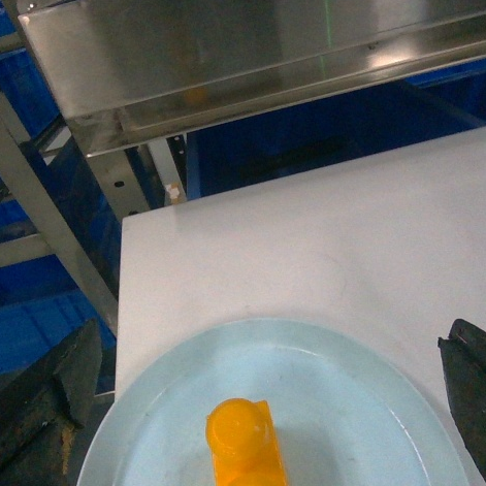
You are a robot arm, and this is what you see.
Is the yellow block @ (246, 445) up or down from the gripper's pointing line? Down.
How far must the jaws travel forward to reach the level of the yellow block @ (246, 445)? Approx. 2.7 cm.
